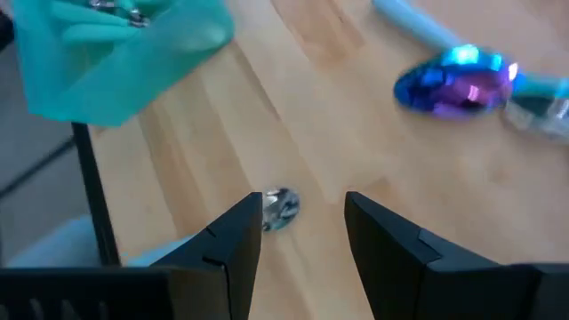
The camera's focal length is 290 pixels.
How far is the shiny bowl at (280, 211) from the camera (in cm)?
20.3
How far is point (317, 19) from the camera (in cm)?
23.4
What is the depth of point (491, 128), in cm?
17.5
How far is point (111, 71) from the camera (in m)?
0.231
